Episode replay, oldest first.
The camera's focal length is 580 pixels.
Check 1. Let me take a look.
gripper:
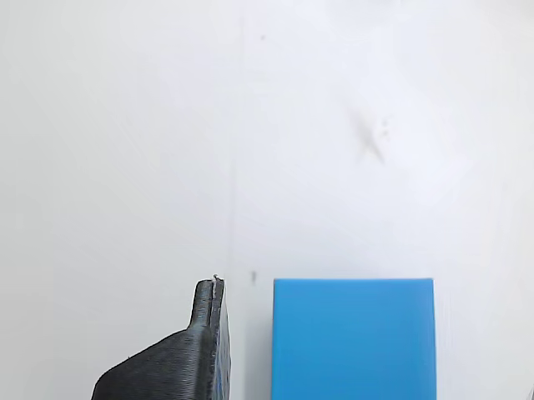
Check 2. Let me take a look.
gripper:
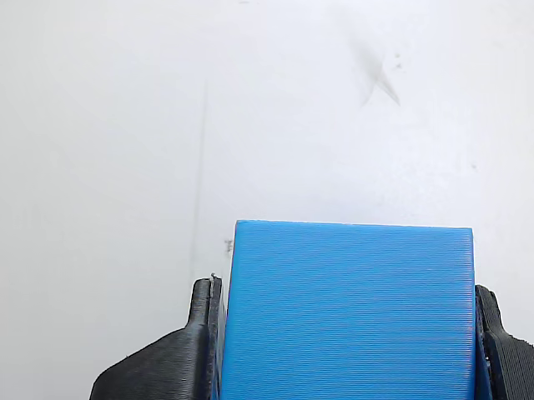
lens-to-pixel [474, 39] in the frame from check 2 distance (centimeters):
19.8
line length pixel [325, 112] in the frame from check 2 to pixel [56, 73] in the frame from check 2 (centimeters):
10.3
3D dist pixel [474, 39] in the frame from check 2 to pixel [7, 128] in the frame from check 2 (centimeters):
17.9
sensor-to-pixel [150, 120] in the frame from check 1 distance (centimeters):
26.7
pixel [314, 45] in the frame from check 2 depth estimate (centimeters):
19.7
